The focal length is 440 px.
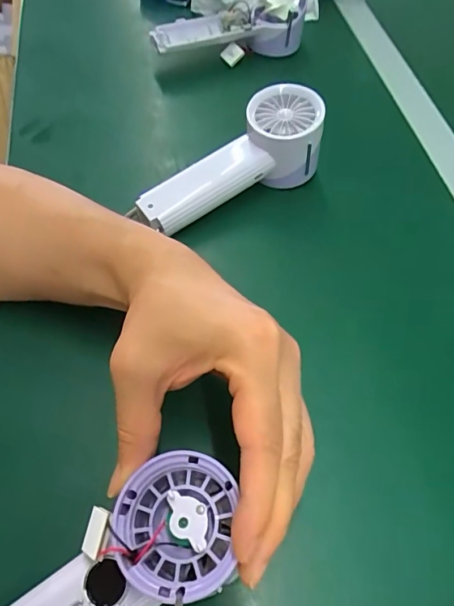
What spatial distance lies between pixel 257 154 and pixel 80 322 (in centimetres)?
19.7

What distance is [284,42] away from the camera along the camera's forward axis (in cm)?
49.0

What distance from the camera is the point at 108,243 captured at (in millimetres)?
258

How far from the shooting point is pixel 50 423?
30.8 centimetres

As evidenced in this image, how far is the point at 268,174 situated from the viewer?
1.268 feet

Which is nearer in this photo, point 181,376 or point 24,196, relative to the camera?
point 181,376

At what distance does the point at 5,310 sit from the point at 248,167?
0.726ft

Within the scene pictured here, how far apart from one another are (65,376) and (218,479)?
154 mm

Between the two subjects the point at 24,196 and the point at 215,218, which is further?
the point at 215,218

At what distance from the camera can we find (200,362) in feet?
0.683

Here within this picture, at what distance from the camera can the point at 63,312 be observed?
1.081 feet

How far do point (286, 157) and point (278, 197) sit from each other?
4.5 centimetres

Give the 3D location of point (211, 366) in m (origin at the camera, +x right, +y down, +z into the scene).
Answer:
(-0.007, 0.029, 0.206)

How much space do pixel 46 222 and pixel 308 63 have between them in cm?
38.0

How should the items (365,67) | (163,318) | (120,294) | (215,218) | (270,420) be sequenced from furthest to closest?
(365,67) > (215,218) > (120,294) > (163,318) > (270,420)

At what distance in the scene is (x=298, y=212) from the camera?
16.10 inches

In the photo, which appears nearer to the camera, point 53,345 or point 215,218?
point 53,345

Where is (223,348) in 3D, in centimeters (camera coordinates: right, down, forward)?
(-0.2, 2.0, 20.1)

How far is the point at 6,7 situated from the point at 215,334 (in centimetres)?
89.2

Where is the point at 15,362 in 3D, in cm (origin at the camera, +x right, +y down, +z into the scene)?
(-15.1, 4.2, 31.6)

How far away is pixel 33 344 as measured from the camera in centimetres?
32.3

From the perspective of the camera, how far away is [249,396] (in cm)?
19.7

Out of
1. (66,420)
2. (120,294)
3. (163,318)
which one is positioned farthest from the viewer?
(66,420)
